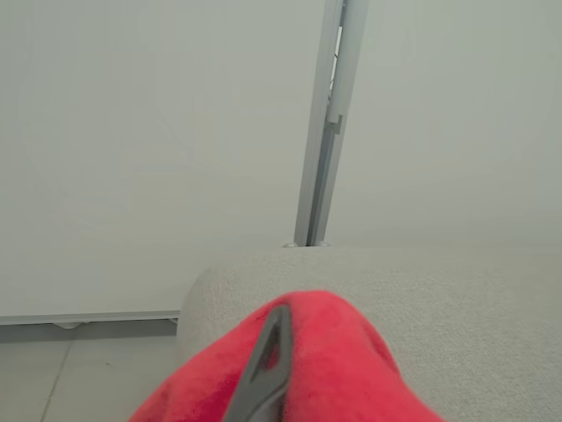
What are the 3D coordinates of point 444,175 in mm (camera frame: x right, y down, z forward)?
(356, -76, 909)

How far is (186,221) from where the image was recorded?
811 mm

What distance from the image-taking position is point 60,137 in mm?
710

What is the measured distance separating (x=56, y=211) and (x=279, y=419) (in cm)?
78.9

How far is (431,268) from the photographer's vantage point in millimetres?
519

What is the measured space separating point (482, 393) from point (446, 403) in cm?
3.6

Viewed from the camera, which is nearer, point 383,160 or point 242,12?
point 242,12

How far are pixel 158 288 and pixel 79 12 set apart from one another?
48.6 cm

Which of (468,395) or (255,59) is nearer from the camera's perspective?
(468,395)

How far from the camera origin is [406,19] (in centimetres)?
77.9

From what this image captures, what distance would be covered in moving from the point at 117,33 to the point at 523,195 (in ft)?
2.96

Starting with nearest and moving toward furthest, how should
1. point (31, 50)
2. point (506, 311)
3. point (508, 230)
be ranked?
point (506, 311)
point (31, 50)
point (508, 230)

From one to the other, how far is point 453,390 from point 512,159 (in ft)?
2.54

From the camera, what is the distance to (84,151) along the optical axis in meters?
0.73

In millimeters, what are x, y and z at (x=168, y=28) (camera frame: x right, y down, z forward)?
(-174, -279, 696)

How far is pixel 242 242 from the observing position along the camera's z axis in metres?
0.85

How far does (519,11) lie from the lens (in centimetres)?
81.3

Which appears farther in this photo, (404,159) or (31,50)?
(404,159)

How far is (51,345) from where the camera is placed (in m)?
0.84

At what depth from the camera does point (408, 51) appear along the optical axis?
31.43 inches

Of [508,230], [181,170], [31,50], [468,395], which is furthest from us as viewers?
[508,230]

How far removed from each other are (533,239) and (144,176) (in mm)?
942

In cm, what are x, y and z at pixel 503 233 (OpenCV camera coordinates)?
(55.2, 5.4, 100.4)
